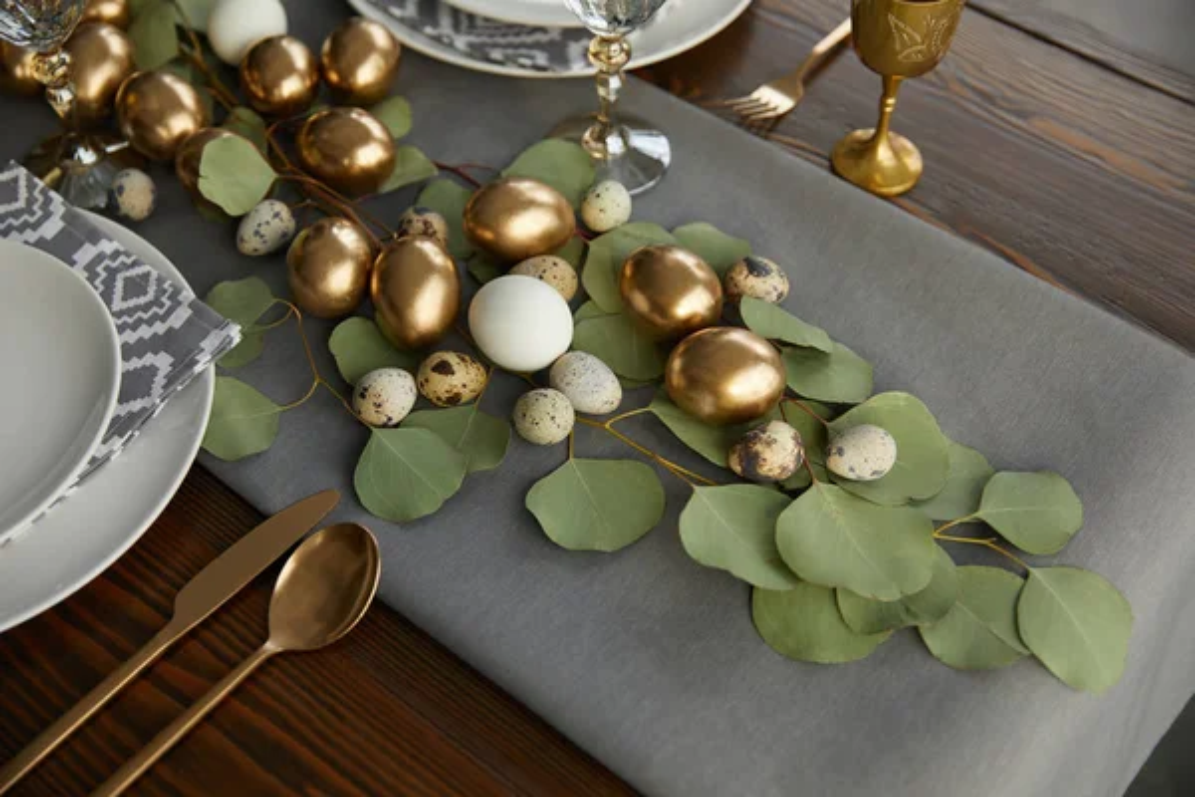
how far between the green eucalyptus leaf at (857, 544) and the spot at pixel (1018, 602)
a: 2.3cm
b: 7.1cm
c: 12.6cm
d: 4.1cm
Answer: b
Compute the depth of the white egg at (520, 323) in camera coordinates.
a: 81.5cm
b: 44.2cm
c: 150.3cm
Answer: a
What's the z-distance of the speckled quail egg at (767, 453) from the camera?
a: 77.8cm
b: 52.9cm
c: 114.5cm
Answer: a
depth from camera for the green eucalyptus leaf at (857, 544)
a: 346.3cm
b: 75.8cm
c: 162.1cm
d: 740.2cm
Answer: b
